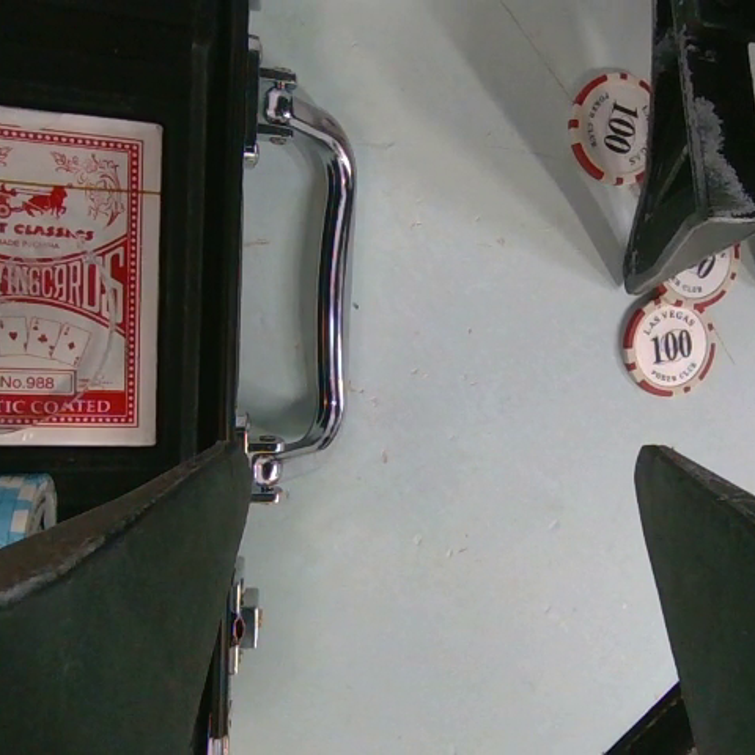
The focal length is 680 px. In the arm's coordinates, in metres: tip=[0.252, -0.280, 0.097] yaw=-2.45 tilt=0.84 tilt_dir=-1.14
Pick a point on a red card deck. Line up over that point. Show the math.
Red card deck: pixel (19, 268)
Spot straight below the gripper: (368, 410)
Gap right in the picture ≈ -0.097 m
Gap up in the picture ≈ 0.045 m
Picture right, in the arm's axes = (cos(yaw), sin(yaw)) = (cos(-2.45), sin(-2.45)) = (-0.770, -0.638)
Picture up, in the arm's axes = (-sin(yaw), cos(yaw)) = (0.638, -0.770)
Move = gap right × picture right + gap up × picture up = -0.097 × (-0.770, -0.638) + 0.045 × (0.638, -0.770) = (0.103, 0.027) m
Target = tip + move = (0.252, -0.280) + (0.103, 0.027) = (0.355, -0.253) m
Distance to move = √(0.103² + 0.027²) = 0.106 m
Lined up before the move (within 0.02 m)? 0.106 ≥ 0.02, so no
